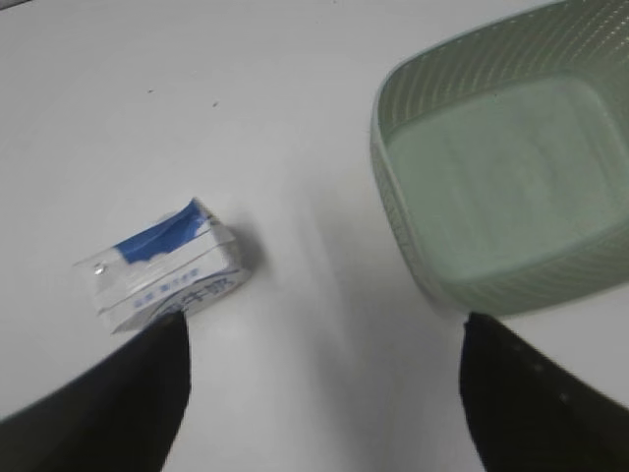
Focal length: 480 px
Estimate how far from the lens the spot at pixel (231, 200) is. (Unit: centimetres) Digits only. 33.5
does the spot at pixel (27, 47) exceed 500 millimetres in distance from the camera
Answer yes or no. no
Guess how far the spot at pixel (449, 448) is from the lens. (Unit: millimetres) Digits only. 315
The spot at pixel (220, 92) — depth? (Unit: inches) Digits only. 13.6
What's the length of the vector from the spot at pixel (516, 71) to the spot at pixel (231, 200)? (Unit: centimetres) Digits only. 21.6
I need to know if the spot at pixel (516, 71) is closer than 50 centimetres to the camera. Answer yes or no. yes
